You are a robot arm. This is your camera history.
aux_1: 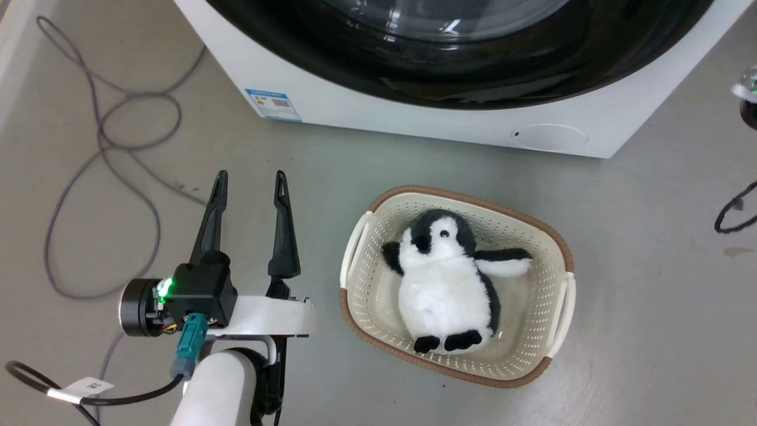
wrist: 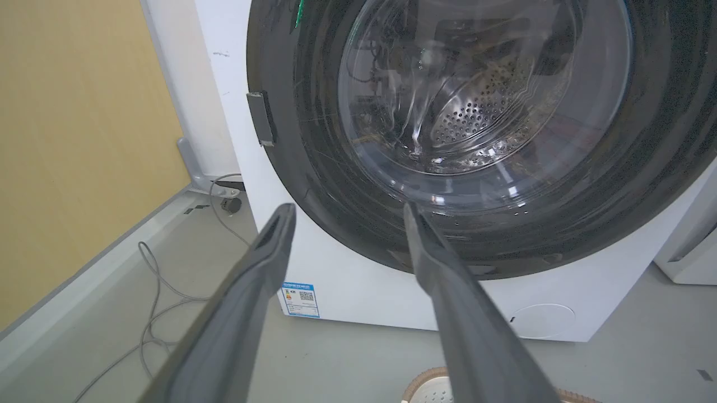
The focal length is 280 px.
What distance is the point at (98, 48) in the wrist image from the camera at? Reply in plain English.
26.1 in.
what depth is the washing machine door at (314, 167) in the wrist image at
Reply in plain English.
Maybe 13.5 in.
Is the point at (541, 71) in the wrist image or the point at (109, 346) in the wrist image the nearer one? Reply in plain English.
The point at (541, 71) in the wrist image is nearer.
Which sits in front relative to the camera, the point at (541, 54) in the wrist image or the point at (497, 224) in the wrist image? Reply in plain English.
The point at (541, 54) in the wrist image, I think.
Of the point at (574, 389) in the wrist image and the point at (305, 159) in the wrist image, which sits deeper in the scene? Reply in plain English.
That's the point at (574, 389) in the wrist image.
